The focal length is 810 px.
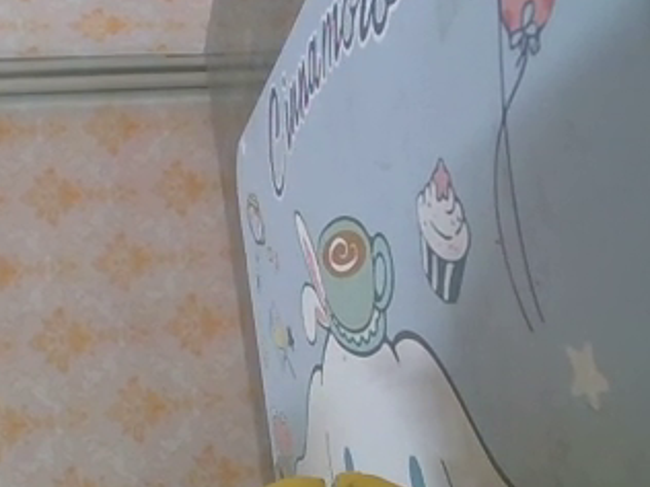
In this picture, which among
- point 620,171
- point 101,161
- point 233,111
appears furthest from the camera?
point 101,161

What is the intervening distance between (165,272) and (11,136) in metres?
0.203

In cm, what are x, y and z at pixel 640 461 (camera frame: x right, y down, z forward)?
(2.6, 1.8, 6.6)

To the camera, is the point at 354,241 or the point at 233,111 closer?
the point at 354,241

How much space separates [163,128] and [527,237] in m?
0.786

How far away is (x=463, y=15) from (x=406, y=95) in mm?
17

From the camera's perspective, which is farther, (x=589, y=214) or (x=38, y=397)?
(x=38, y=397)

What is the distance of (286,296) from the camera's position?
0.547ft

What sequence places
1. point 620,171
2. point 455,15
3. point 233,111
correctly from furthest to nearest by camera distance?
point 233,111, point 455,15, point 620,171

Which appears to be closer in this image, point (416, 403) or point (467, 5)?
point (467, 5)

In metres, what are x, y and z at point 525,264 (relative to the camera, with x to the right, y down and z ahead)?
(0.020, 0.002, 0.078)

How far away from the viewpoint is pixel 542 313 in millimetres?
76

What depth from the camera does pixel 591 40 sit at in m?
0.065

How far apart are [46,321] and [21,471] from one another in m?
0.133

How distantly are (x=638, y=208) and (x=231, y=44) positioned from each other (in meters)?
0.612

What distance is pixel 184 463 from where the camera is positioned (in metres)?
0.744

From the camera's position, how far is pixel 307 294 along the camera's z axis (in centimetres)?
15.1

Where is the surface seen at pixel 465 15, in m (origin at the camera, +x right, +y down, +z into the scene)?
(0.015, -0.024, 0.083)

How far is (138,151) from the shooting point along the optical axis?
81.9cm

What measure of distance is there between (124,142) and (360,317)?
2.403ft

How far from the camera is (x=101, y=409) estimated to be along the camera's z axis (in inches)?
29.15

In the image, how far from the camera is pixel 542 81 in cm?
7.2

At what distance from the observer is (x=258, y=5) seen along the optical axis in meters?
0.536
